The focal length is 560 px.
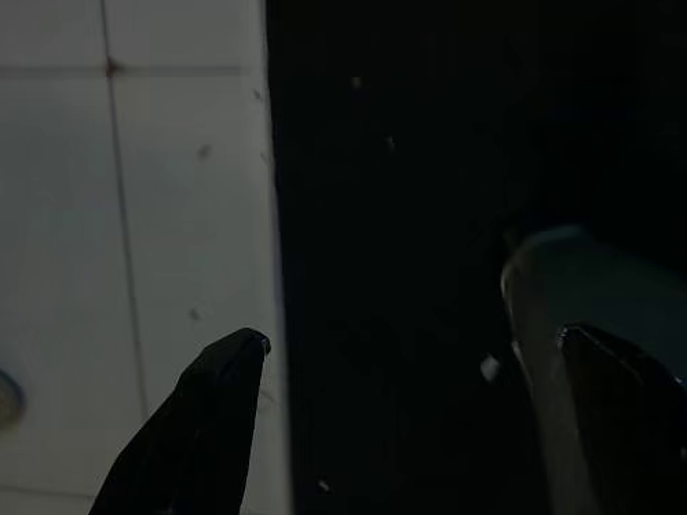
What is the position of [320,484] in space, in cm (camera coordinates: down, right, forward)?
(28.1, -2.9, 68.9)

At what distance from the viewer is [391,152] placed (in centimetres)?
57.2

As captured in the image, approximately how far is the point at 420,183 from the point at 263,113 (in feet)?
0.597

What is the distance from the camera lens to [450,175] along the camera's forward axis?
565 mm

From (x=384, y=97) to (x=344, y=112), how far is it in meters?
0.043

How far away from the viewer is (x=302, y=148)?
1.928ft

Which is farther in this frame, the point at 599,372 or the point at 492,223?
the point at 492,223

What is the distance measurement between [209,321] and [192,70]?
0.287 m

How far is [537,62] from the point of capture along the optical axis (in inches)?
21.01

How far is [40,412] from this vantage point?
77.2cm

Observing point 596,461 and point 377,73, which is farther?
point 377,73

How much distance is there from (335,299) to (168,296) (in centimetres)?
21.2

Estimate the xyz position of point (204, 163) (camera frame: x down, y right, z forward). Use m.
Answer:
(-0.102, -0.150, 0.620)

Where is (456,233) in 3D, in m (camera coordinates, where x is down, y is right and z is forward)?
(-0.025, 0.117, 0.578)

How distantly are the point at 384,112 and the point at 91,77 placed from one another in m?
0.329

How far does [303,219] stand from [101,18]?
30.2 cm

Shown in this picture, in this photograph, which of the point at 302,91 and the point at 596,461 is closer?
the point at 596,461

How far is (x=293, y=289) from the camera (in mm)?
627

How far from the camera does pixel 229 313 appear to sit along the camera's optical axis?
0.680 m

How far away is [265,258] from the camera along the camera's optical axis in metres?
0.647

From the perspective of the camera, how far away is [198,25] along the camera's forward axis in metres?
0.590
